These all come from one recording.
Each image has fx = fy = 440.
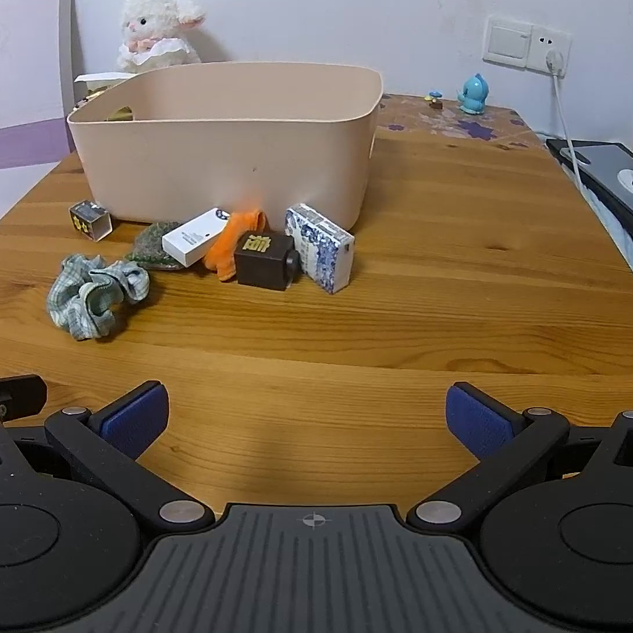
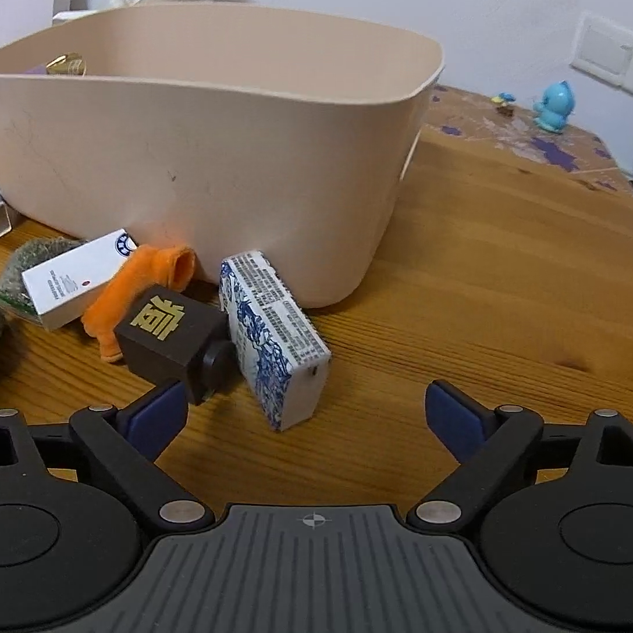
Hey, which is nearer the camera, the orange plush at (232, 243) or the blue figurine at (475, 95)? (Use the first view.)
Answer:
the orange plush
